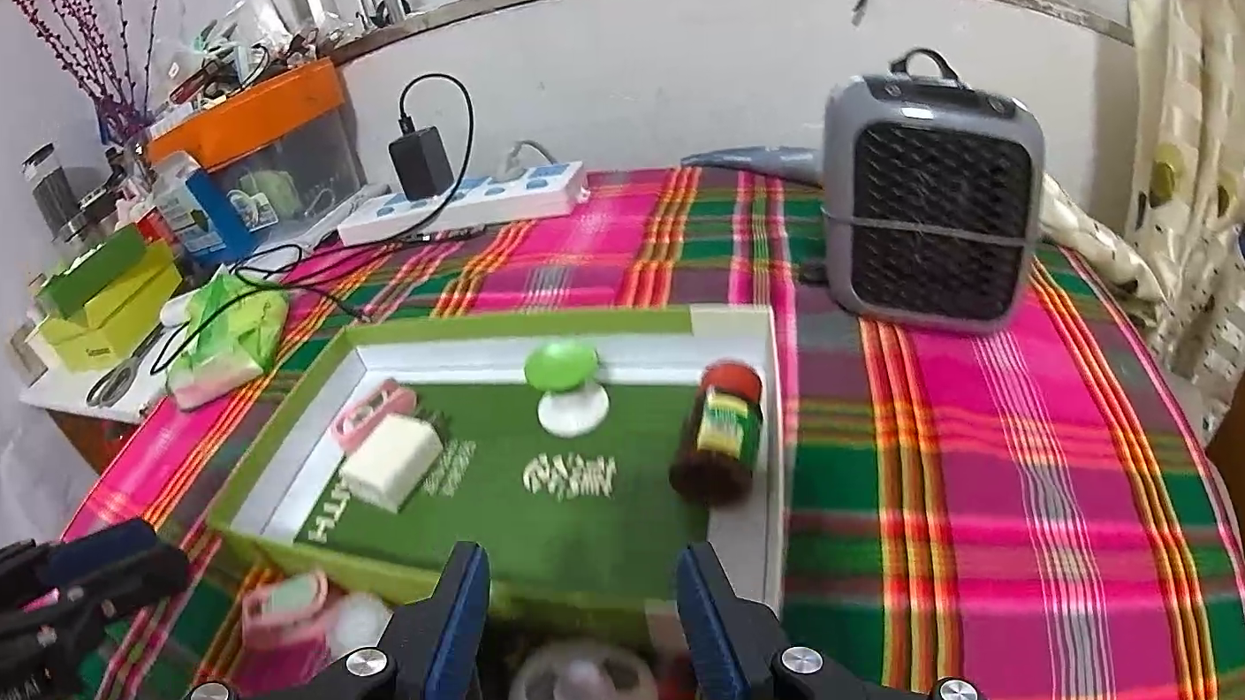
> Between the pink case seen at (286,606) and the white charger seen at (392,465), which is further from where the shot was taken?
the white charger
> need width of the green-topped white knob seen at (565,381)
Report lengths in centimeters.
3.4 cm
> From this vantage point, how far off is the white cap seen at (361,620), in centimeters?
17.9 cm
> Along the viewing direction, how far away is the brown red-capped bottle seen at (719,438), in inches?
7.4 in
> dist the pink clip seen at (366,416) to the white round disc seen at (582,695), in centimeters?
18.9 cm
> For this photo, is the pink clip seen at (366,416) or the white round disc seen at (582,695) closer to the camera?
the white round disc
